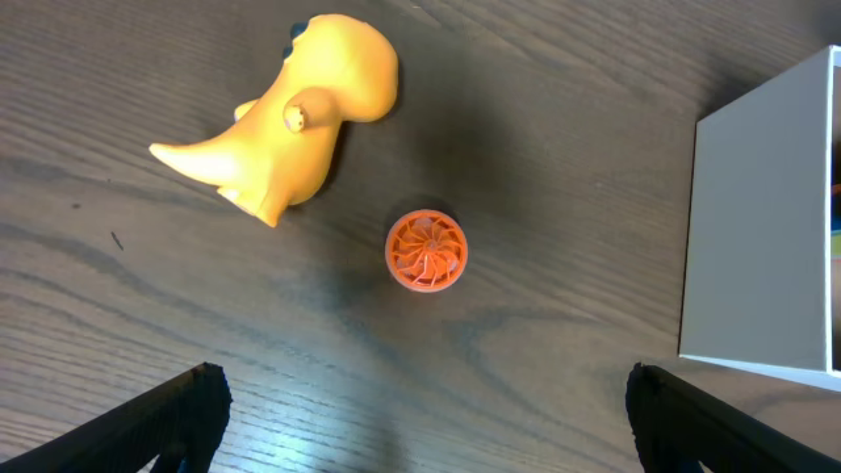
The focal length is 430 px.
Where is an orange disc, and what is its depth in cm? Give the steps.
Location: (427, 242)
Opposite edges: (385, 251), (467, 251)
Size in pixels = 467 − 385 = 82 px
Actual size ≈ 5.1 cm
Distance = focal length × actual size / size in pixels = 430 × 5.1 / 82 = 26.7 cm
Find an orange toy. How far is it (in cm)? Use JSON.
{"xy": [264, 159], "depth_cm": 22.5}
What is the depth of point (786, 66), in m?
0.36
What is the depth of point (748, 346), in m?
0.25
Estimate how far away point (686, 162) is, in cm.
33.1
